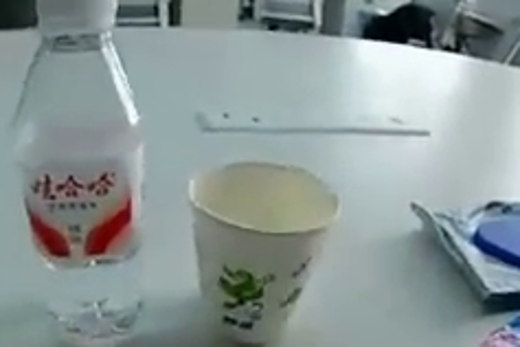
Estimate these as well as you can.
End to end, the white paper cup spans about nine centimetres.
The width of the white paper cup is six centimetres.
